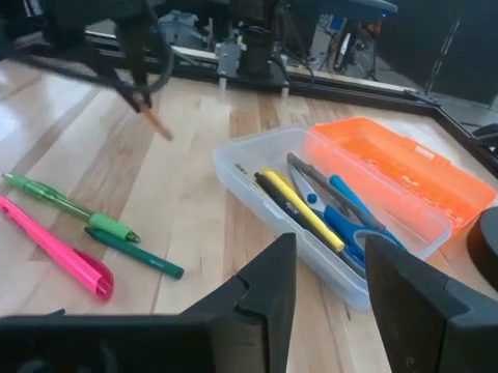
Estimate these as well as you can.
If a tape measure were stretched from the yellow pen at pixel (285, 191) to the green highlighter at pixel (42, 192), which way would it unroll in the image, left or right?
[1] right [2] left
2
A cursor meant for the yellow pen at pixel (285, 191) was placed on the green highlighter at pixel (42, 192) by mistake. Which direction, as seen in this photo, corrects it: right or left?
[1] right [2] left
1
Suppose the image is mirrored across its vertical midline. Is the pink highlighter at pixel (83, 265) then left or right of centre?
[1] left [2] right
2
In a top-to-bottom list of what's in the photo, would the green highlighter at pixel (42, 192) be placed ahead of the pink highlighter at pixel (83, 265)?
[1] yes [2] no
1
